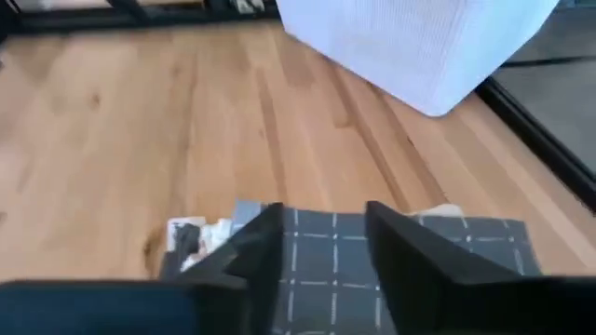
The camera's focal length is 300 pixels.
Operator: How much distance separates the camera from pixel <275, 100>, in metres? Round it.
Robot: About 0.42 m
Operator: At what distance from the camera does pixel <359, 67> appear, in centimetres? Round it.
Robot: About 45 cm
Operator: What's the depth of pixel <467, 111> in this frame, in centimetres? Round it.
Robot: About 42 cm
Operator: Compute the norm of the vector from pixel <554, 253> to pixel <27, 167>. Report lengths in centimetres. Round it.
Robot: About 55 cm
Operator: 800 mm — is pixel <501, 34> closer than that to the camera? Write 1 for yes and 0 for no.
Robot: 1
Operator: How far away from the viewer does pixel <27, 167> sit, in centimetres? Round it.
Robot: About 33 cm
